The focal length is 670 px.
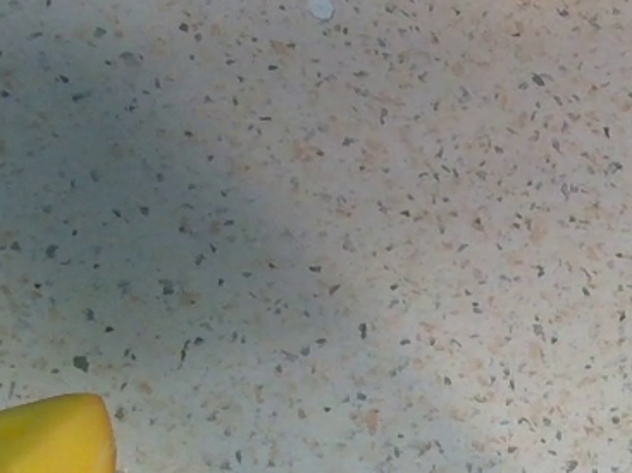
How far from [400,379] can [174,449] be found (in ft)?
0.20

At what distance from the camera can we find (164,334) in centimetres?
17.8

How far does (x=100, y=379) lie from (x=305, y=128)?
8.5 cm

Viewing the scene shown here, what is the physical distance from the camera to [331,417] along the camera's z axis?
18.6cm

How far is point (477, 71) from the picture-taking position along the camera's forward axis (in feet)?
0.67

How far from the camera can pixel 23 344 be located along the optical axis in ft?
0.56

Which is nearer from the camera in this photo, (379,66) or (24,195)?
(24,195)

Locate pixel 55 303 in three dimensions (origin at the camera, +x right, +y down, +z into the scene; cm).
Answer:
(-6.4, 1.6, 17.3)

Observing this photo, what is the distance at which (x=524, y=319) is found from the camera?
7.89 inches

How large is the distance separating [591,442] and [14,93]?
0.19 metres

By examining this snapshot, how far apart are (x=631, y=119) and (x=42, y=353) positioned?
0.19 meters

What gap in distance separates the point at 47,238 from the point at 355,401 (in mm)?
91

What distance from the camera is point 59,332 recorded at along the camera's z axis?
6.82 inches

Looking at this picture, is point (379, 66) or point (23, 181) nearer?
point (23, 181)

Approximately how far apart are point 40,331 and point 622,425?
170 mm

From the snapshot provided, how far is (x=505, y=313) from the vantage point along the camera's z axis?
0.653 feet

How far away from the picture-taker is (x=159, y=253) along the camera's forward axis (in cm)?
17.9

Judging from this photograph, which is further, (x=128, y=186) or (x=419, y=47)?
(x=419, y=47)

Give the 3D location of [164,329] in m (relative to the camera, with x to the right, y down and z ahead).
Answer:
(-0.039, 0.024, 0.178)

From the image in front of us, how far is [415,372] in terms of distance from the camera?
0.19 meters

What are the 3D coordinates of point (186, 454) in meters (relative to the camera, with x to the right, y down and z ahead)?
(-0.032, 0.055, 0.178)
